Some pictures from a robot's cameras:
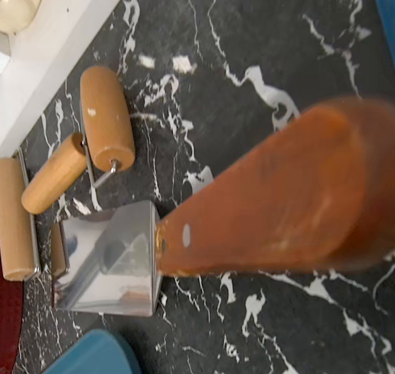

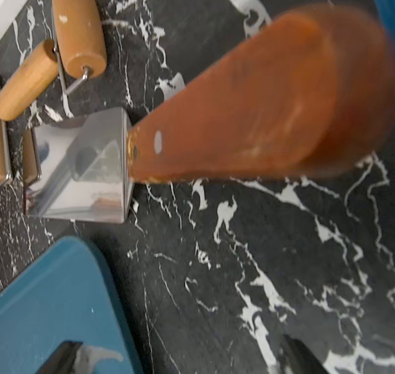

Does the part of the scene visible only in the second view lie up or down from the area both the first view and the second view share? Down
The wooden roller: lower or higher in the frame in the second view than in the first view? Higher
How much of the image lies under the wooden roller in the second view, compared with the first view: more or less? More
